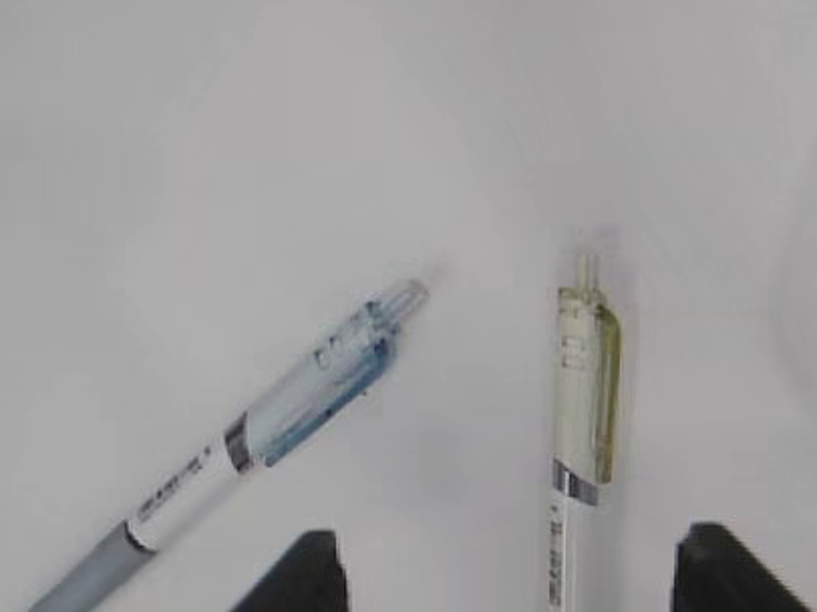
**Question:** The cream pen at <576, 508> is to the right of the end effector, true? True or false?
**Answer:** True.

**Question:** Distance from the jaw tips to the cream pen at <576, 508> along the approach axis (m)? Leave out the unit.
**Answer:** 0.105

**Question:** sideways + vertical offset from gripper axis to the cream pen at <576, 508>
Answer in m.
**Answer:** right by 0.019, then down by 0.063

